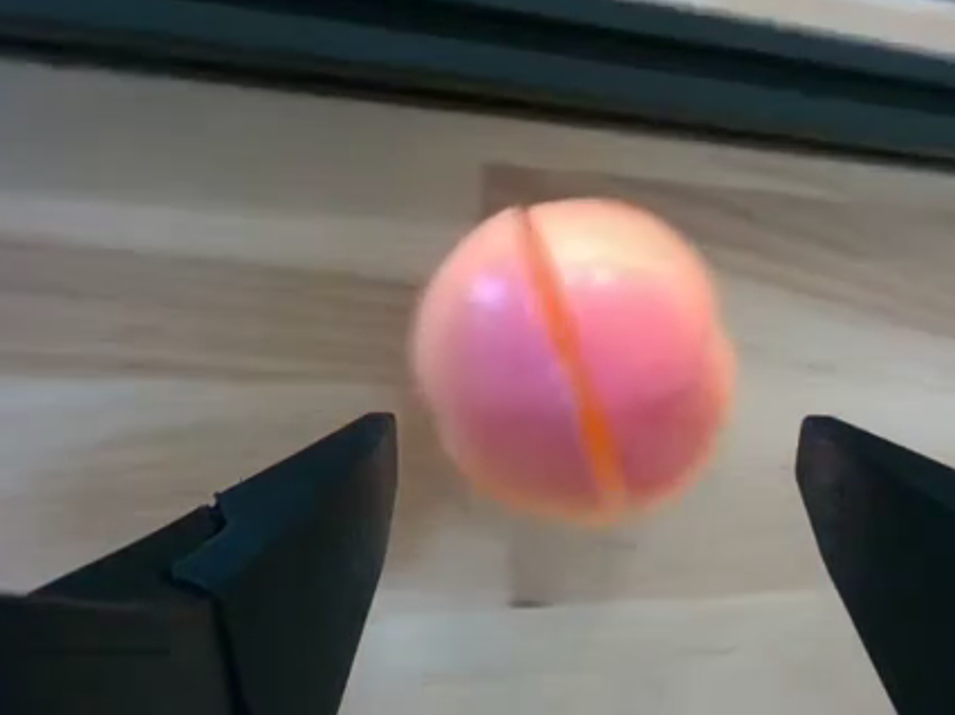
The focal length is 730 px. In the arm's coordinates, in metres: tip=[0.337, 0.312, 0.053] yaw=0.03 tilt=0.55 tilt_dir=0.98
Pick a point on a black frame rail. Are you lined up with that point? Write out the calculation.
Black frame rail: at (487, 32)
Where the gripper would land: (602, 445)
Gap right in the picture ≈ -0.014 m
Gap up in the picture ≈ 0.071 m
Picture right, in the arm's axes = (cos(yaw), sin(yaw)) = (cos(0.03), sin(0.03)) = (1.000, 0.030)
Picture up, in the arm's axes = (-sin(yaw), cos(yaw)) = (-0.030, 1.000)
Move = gap right × picture right + gap up × picture up = -0.014 × (1.000, 0.030) + 0.071 × (-0.030, 1.000) = (-0.016, 0.071) m
Target = tip + move = (0.337, 0.312) + (-0.016, 0.071) = (0.321, 0.383) m
Length of the move = √((-0.016)² + 0.071²) = 0.073 m
Lined up (within 0.02 m)? 0.073 ≥ 0.02, so no
